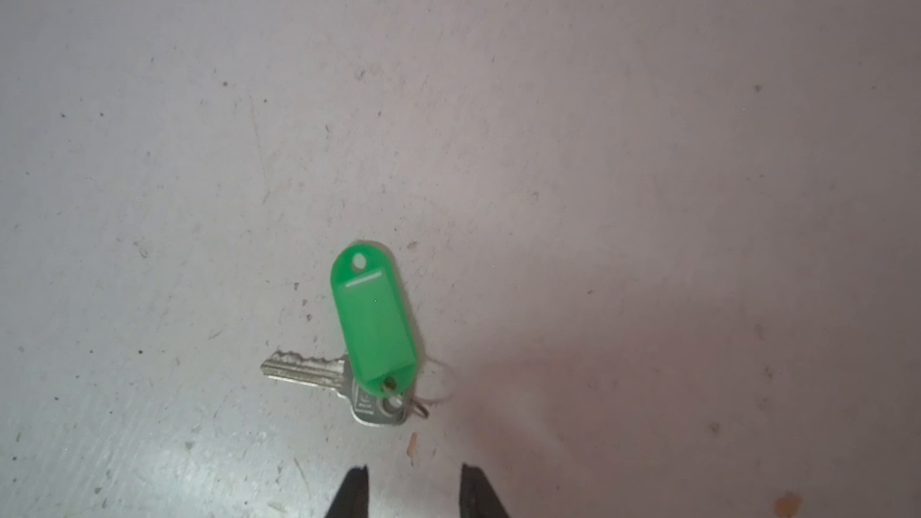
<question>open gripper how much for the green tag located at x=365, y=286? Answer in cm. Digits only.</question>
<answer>2.2</answer>
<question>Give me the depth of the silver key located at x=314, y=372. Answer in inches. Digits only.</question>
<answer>5.5</answer>
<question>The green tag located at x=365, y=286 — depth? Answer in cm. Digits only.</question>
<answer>13.8</answer>
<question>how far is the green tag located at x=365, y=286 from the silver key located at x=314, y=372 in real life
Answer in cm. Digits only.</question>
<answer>3.4</answer>
